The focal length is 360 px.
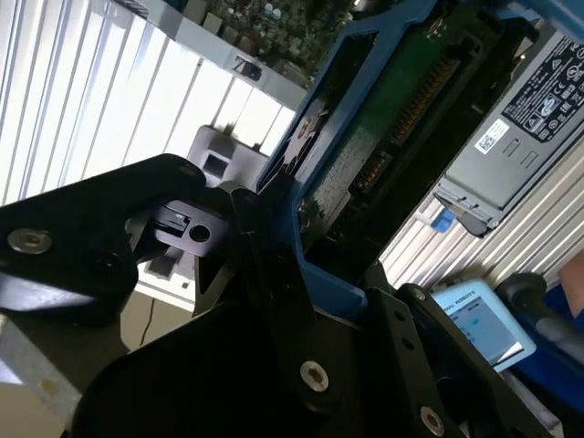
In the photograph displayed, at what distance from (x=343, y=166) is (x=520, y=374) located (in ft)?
3.471

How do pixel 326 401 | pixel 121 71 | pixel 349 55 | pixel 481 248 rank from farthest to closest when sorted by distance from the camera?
1. pixel 481 248
2. pixel 121 71
3. pixel 349 55
4. pixel 326 401

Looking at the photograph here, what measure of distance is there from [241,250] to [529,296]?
59.6 cm

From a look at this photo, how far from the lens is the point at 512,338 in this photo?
574 mm

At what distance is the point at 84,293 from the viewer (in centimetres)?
6.6

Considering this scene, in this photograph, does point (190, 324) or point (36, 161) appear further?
point (36, 161)

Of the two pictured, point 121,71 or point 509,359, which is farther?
point 509,359

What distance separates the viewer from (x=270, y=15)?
36.4 centimetres

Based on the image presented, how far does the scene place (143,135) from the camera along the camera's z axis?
0.435 meters

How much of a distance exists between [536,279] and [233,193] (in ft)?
1.961

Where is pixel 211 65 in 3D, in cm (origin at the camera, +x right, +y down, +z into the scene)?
(-8.8, -16.9, 40.0)

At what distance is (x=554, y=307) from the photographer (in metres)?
0.744

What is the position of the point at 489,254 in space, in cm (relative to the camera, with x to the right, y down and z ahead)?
(30.1, 5.6, 54.2)

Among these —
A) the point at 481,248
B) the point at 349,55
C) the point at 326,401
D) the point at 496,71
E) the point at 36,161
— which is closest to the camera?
the point at 326,401

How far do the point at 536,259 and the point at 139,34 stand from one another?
62.6cm

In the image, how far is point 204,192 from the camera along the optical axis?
4.66 inches

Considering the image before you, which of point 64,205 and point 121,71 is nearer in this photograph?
point 64,205

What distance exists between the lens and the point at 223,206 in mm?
119

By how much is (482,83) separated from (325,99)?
0.069 m

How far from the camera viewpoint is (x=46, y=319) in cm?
6.6

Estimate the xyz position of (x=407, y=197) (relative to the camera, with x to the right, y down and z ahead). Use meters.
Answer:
(0.036, -0.006, 0.111)

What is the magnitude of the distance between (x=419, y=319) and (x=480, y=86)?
0.072 meters

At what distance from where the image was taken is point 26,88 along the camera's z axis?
405 mm
